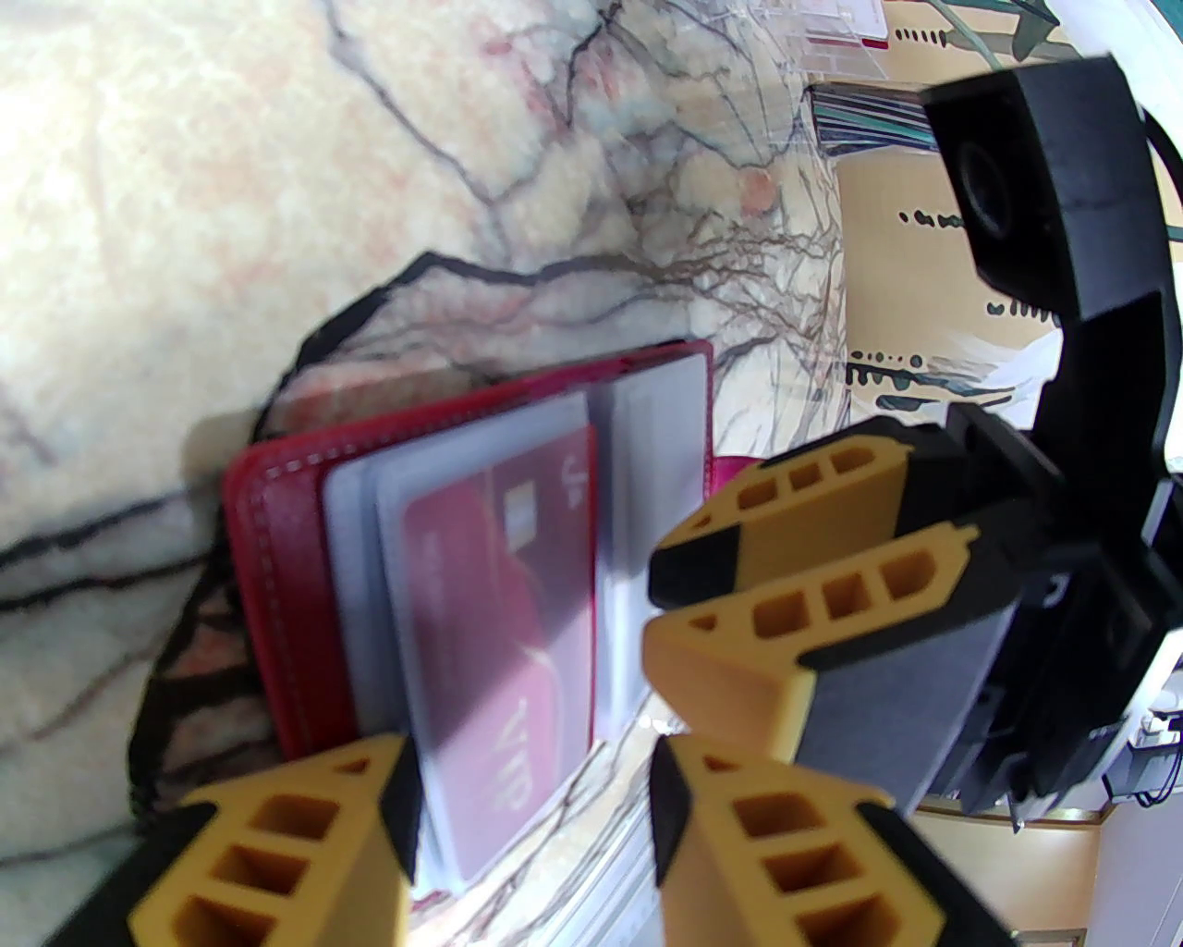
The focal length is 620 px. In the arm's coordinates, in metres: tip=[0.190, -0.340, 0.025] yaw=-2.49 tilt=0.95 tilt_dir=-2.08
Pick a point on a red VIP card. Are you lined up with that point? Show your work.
Red VIP card: at (486, 557)
Where the gripper would land if it went straight down: (453, 717)
Gap right in the picture ≈ 0.008 m
Gap up in the picture ≈ 0.028 m
Picture right, in the arm's axes = (cos(yaw), sin(yaw)) = (cos(-2.49), sin(-2.49)) = (-0.795, -0.606)
Picture up, in the arm's axes = (-sin(yaw), cos(yaw)) = (0.606, -0.795)
Move = gap right × picture right + gap up × picture up = 0.008 × (-0.795, -0.606) + 0.028 × (0.606, -0.795) = (0.011, -0.027) m
Target = tip + move = (0.190, -0.340) + (0.011, -0.027) = (0.201, -0.367) m
Length of the move = √(0.011² + (-0.027)²) = 0.029 m
Lined up (within 0.02 m)? 0.029 ≥ 0.02, so no
